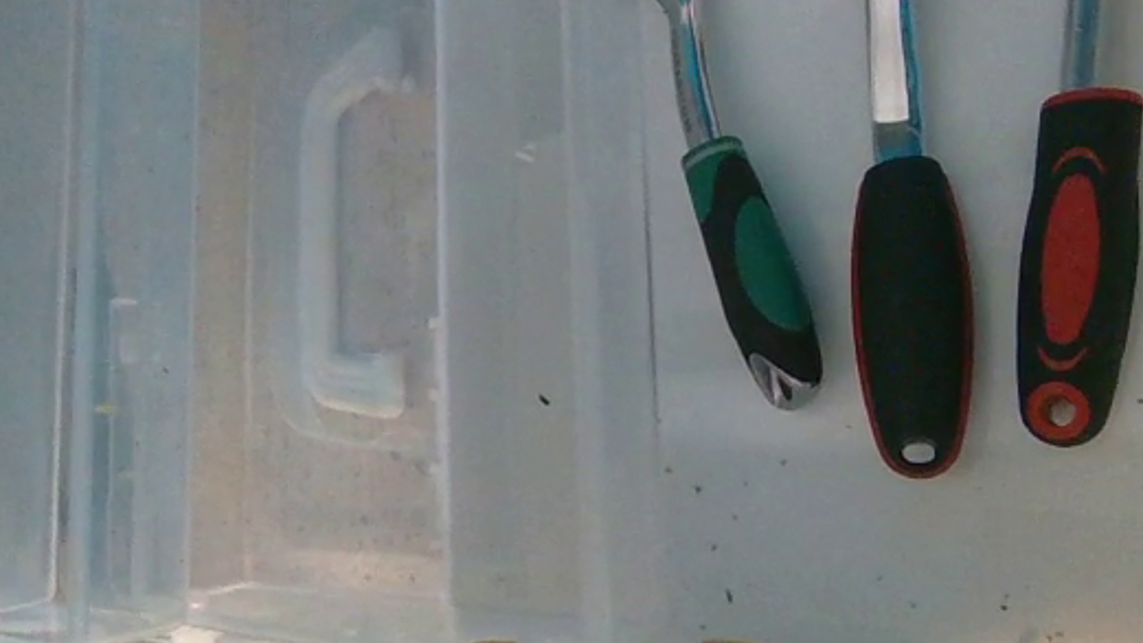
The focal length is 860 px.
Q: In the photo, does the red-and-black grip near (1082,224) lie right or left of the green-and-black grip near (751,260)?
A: right
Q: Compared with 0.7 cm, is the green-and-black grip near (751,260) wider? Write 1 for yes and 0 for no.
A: 1
